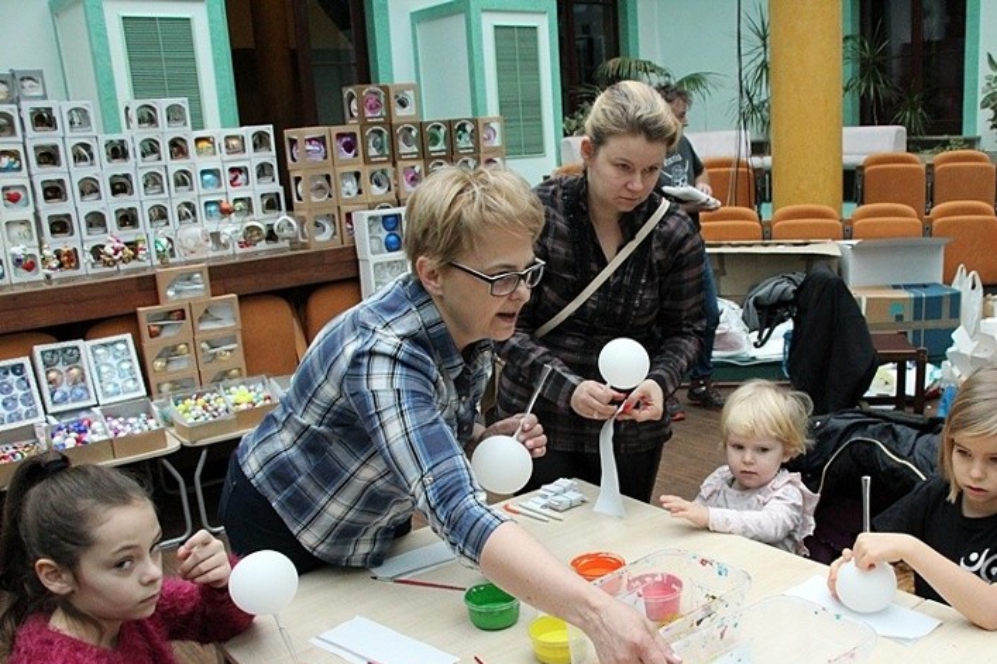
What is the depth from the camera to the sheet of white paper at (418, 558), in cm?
199.0
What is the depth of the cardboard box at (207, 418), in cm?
412.5
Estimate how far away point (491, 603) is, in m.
1.708
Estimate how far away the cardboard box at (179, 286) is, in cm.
437.1
